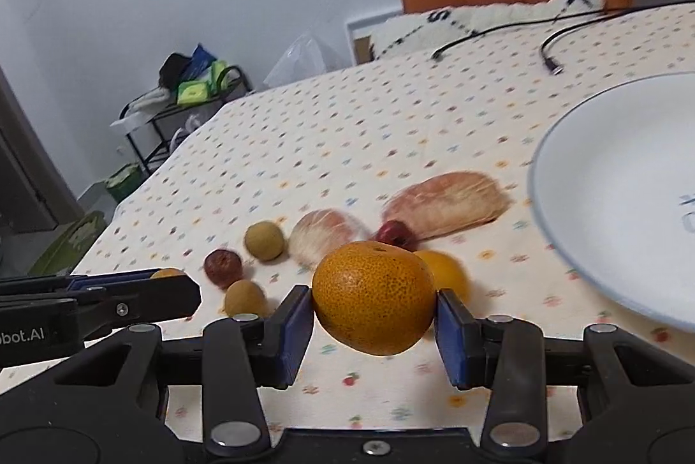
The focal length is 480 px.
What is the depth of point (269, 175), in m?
0.416
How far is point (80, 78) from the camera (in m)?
2.161
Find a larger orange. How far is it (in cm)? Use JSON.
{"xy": [375, 295], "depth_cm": 12.8}
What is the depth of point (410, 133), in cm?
39.7
